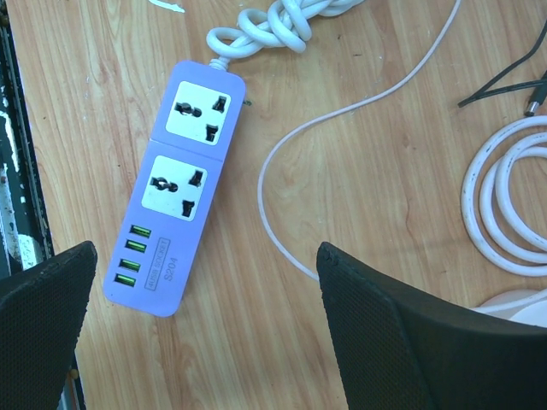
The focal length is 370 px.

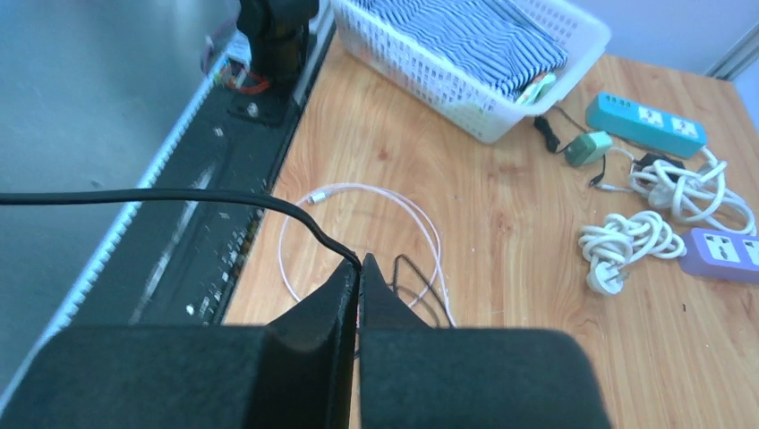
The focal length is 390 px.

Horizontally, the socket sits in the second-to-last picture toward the left.
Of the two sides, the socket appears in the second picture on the right.
